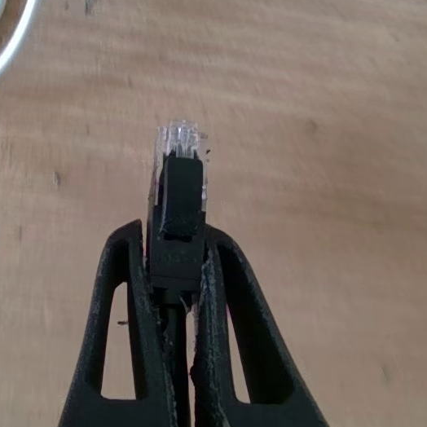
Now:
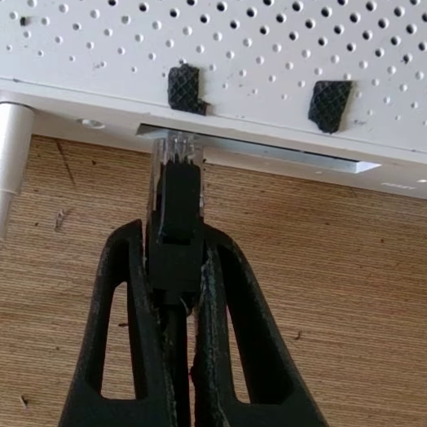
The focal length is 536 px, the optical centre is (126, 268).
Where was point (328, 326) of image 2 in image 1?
[342, 119]
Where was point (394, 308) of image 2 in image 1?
[404, 105]
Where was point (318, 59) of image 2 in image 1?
out of view
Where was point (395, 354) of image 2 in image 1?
[402, 149]
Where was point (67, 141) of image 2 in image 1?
out of view
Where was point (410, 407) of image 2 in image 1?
[412, 200]
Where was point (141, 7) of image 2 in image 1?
out of view
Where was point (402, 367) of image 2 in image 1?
[407, 161]
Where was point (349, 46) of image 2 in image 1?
out of view
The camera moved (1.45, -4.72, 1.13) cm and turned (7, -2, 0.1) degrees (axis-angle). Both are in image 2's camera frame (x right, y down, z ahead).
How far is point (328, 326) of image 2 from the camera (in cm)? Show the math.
In image 1: (342, 119)
Lens distortion: small
Corrected for the turn = (342, 119) rotated by (-7, 2, -0.1) degrees = (358, 186)
Shift in y = 186 − 326 = -140 px
Pixels from centre = 186 − 268 = -82 px
Depth = (focal length × move down − pixels from centre × move ahead) / shift = (536 × (-4.72) − (-82) × 1.13) / (-140) = (-2529.92 − (-92.66)) / (-140) = -2437.26 / (-140) = 17.4 cm
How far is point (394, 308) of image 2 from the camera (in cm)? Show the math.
In image 1: (404, 105)
Lens distortion: small
Corrected for the turn = (404, 105) rotated by (-7, 2, -0.1) degrees = (419, 171)
Shift in y = 171 − 308 = -137 px
Pixels from centre = 171 − 268 = -97 px
Depth = (focal length × move down − pixels from centre × move ahead) / shift = (536 × (-4.72) − (-97) × 1.13) / (-137) = (-2529.92 − (-109.61)) / (-137) = -2420.31 / (-137) = 17.7 cm
